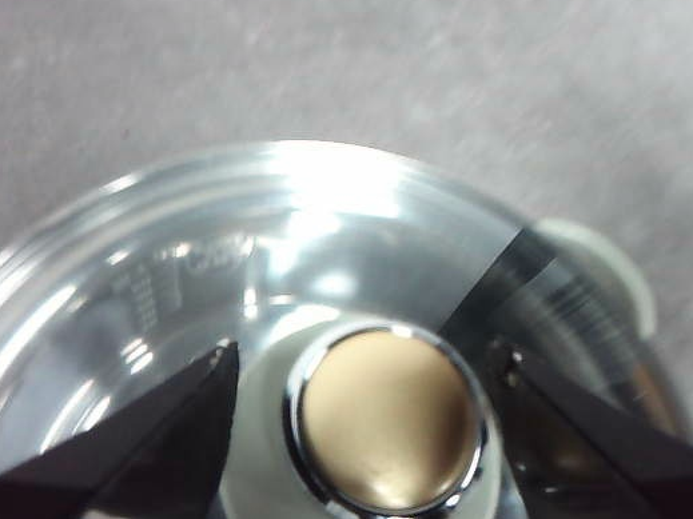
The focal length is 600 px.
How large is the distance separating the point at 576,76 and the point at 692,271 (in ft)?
0.643

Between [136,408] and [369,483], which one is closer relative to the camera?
[136,408]

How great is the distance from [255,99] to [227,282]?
23.1 cm

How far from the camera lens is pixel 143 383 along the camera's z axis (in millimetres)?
226

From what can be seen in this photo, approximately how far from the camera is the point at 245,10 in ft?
1.570

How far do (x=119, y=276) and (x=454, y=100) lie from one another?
1.102ft

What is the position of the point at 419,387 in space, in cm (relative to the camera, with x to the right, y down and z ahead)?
(1.7, 2.9, 13.9)

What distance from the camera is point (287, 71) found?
1.486ft

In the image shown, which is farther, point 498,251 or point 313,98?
point 313,98

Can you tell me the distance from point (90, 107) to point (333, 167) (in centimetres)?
23.8

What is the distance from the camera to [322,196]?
0.779 feet

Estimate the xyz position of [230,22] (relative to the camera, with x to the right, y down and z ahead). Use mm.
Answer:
(-90, -185, 469)

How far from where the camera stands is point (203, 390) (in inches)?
4.29

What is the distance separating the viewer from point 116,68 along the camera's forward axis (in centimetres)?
42.2

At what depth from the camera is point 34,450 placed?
197 mm

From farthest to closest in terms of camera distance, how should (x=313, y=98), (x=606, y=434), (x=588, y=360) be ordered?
(x=313, y=98), (x=588, y=360), (x=606, y=434)

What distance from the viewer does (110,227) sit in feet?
0.671

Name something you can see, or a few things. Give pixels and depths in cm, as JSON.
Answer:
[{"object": "lid", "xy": [194, 264], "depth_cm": 22.5}, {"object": "green knob", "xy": [387, 418], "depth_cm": 13.5}]
